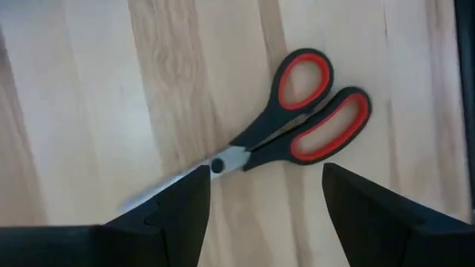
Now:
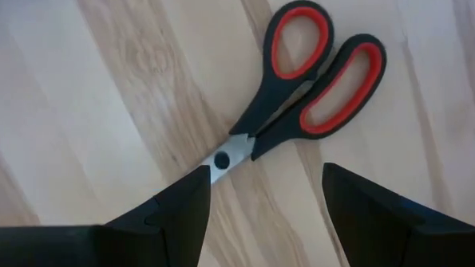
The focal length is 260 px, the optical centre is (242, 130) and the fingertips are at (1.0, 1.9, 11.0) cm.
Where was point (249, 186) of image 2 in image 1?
[236, 193]
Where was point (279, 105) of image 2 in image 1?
[277, 129]
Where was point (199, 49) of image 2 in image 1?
[220, 68]
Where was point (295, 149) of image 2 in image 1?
[282, 169]
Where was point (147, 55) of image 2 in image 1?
[176, 62]
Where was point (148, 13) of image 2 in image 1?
[186, 30]
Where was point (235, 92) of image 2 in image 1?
[242, 110]
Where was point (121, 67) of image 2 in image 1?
[151, 65]
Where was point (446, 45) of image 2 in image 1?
[422, 111]
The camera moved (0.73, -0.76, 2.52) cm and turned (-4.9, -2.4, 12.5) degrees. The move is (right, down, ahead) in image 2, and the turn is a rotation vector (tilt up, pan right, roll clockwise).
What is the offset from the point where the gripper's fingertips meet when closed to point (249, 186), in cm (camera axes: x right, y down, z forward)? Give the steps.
Match in image 1: (236, 193)
Lens distortion: small
With the camera's turn undone = (236, 193) rotated by (4.9, 2.4, -12.5) degrees = (258, 169)
Disparity in y = 169 - 186 = -17 px
Pixels from centre = 169 - 130 = 39 px
Depth = (focal length · move down - pixels from centre · move ahead) / disparity = (260 · (-0.76) - 39 · 2.52) / (-17) = (-197.6 - 98.28) / (-17) = -295.88 / (-17) = 17.4 cm
Right of the camera = (x - centre x) · depth / focal length = (249 - 242) · 17.4 / 260 = 0.5 cm
Down from the camera = (y - centre y) · depth / focal length = (186 - 130) · 17.4 / 260 = 3.7 cm
From the fingertips = (right, down, depth) - fingertips = (0.5, 3.7, 17.4) - (1.0, 1.9, 11.0) = (-0.5, 1.8, 6.4) cm
If I closed now, would that point be between the fingertips? no
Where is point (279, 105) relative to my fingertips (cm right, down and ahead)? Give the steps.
Match in image 1: (277, 129)
Lens distortion: small
With the camera's turn undone = (277, 129) rotated by (4.9, 2.4, -12.5) degrees = (285, 98)
Disparity in y = 98 - 105 = -7 px, too small to triangulate
Depth by eye ≈ 16.3 cm
Right of the camera = (x - centre x) · depth / focal length = (279 - 242) · 16.3 / 260 = 2.3 cm
Down from the camera = (y - centre y) · depth / focal length = (105 - 130) · 16.3 / 260 = -1.6 cm
From the fingertips = (right, down, depth) - fingertips = (2.3, -1.6, 16.3) - (1.0, 1.9, 11.0) = (1.3, -3.5, 5.3) cm
If I closed now, would that point be between the fingertips? no
